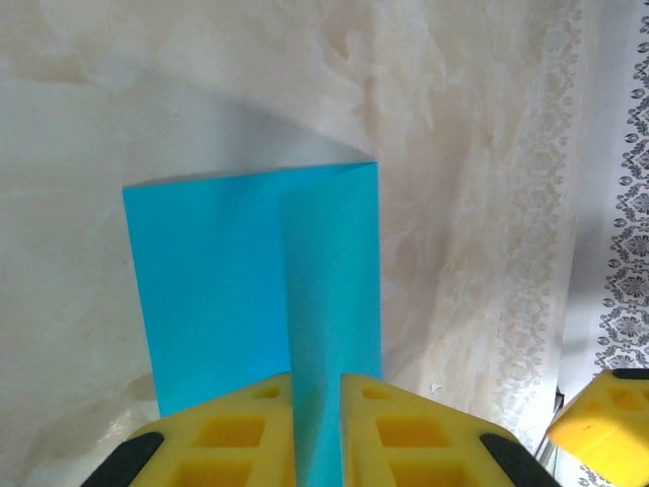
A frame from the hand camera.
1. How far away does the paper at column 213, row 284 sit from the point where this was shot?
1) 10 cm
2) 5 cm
1) 10 cm
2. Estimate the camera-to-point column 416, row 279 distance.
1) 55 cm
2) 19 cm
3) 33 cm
2) 19 cm
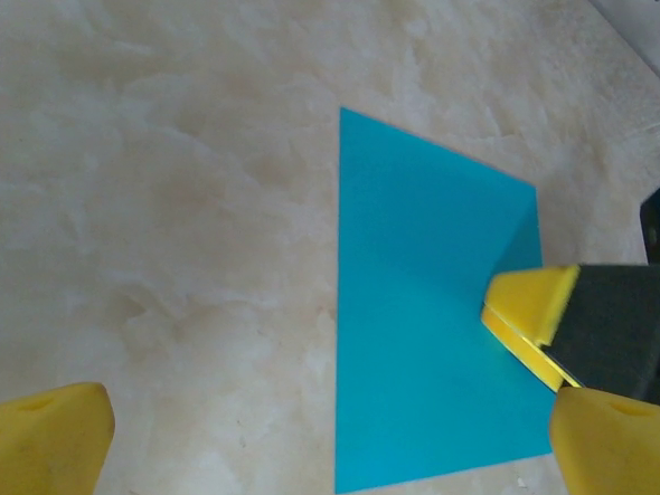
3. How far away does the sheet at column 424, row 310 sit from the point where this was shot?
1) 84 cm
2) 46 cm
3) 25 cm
3) 25 cm
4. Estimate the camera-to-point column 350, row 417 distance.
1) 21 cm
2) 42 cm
1) 21 cm
